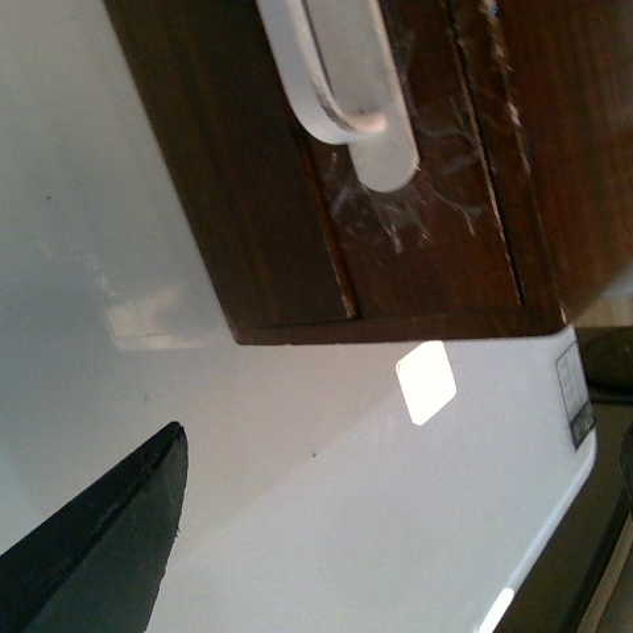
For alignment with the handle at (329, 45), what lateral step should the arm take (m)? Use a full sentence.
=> The horizontal offset in the image from the tool tip to the handle at (329, 45) is 0.019 meters to the left.
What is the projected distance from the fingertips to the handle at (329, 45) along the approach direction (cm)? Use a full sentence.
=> The approach depth from the fingertips to the handle at (329, 45) is about 13.4 centimeters.
